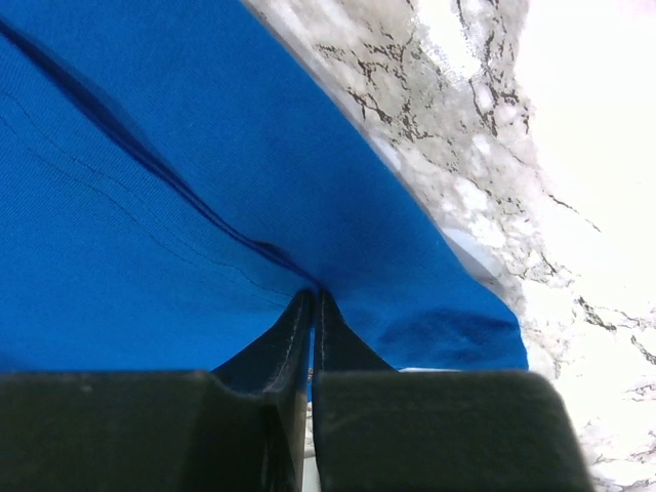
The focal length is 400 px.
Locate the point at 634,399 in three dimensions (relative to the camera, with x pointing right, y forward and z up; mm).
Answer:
(157, 205, -78)

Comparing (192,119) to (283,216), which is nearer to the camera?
(192,119)

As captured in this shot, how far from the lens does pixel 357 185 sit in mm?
115

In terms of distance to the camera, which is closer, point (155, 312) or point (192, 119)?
point (192, 119)

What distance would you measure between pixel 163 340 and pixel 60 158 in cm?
8.9

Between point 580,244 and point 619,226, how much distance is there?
0.012m

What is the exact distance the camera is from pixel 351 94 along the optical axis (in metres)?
0.101

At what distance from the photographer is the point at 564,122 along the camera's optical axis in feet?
0.339

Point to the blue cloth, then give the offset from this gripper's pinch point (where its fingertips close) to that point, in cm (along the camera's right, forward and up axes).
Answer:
(154,205), offset (-4.6, -3.1, 3.2)

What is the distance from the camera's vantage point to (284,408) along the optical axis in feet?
0.237

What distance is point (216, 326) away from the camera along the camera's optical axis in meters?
0.160

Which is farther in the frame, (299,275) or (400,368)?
(400,368)

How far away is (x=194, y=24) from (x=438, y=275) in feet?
0.330

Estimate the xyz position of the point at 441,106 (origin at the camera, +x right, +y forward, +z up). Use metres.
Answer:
(0.028, 0.102, 0.036)

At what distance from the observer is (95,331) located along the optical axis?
0.544 feet

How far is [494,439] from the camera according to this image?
3.1 centimetres

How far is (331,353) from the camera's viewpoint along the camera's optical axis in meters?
0.090

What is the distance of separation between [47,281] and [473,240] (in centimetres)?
15.0
